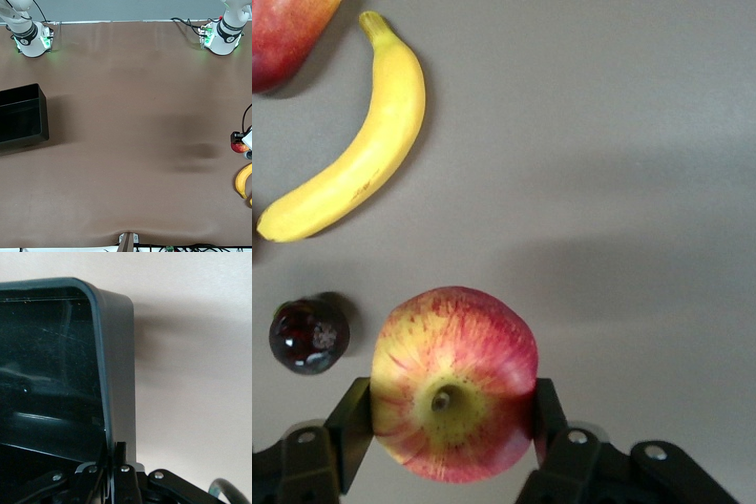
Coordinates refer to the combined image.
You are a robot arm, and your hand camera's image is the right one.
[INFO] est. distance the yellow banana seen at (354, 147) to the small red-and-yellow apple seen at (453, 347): 0.201 m.
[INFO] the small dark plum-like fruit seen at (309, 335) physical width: 0.059 m.
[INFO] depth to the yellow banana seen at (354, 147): 0.289 m.
